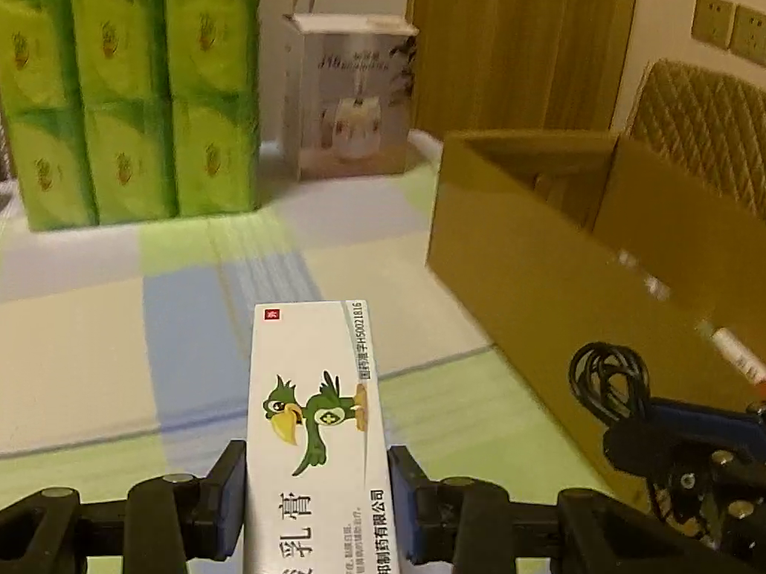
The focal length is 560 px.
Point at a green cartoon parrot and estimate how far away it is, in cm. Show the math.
Location: (325, 407)
Endpoints: (275, 432), (364, 391)
Apparent size = √((364 − 275)² + (432 − 391)²) = 98 px
Actual size ≈ 2.8 cm
Distance from the camera = focal length × actual size / apparent size = 560 × 2.8 / 98 = 16.0 cm
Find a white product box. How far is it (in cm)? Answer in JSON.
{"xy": [321, 544], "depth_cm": 13.0}
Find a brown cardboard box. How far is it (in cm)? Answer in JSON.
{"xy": [536, 212], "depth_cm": 32.6}
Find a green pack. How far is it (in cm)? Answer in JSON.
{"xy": [131, 158], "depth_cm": 49.5}
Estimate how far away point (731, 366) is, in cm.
20.3
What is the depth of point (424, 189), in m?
0.631
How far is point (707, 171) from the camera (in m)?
0.721
